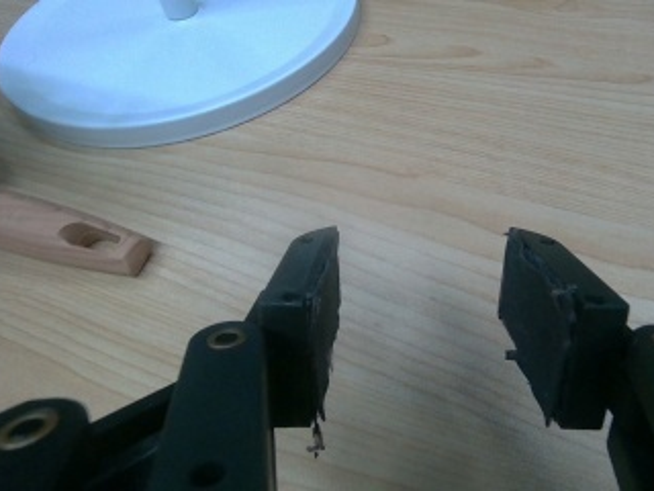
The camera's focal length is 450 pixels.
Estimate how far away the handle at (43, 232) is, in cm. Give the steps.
Actual span ~ 2.0 cm
Edge pixels: (37, 256), (50, 205)
Span in the image = sqrt((50 - 37)**2 + (256 - 205)**2) = 53 px
Distance = focal length * actual span / span in the image = 450 * 2.0 / 53 = 17.0 cm
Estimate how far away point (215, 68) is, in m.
0.228
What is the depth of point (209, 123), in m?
0.210
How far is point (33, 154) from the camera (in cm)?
21.6
